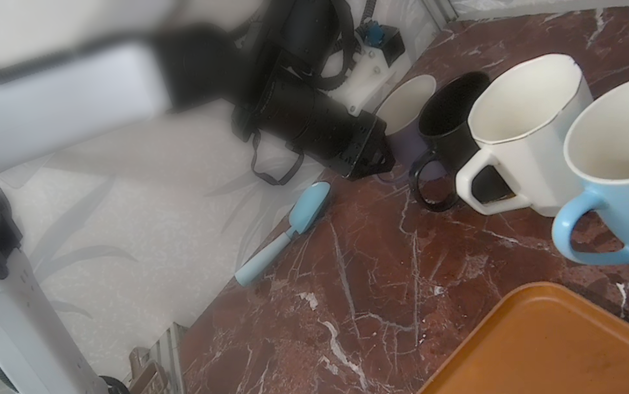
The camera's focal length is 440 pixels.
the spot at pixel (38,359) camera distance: 38.6 cm
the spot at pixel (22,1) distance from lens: 61.3 cm
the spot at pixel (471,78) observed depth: 45.5 cm
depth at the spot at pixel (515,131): 39.8 cm
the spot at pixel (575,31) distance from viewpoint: 54.2 cm
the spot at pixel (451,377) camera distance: 36.4 cm
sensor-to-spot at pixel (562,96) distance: 36.7 cm
